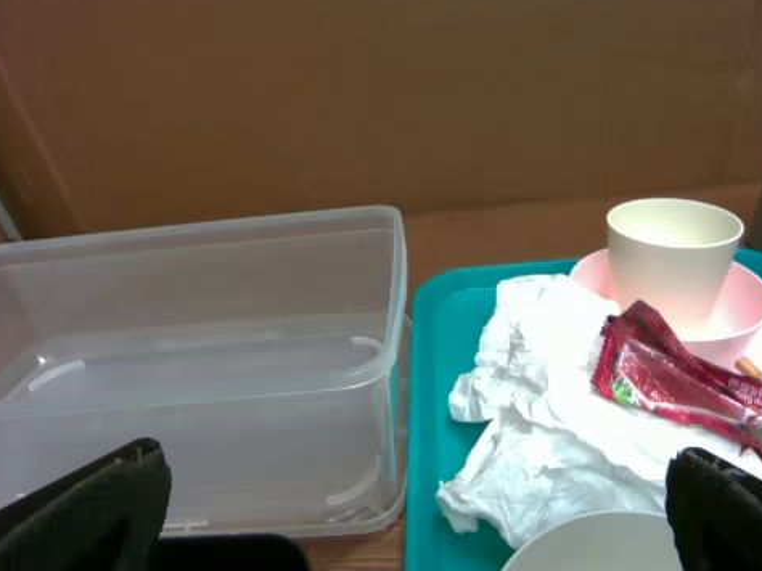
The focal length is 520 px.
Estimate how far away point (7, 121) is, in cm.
57.6
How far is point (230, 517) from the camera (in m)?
0.267
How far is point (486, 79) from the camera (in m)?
0.539
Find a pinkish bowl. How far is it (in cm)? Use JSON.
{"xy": [717, 343], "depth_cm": 28.9}
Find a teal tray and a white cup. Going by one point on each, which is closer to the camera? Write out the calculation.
Teal tray: pixel (454, 304), depth ≈ 43.1 cm
White cup: pixel (661, 250), depth ≈ 29.8 cm
Compare the depths: 29.8 < 43.1
Closer: white cup
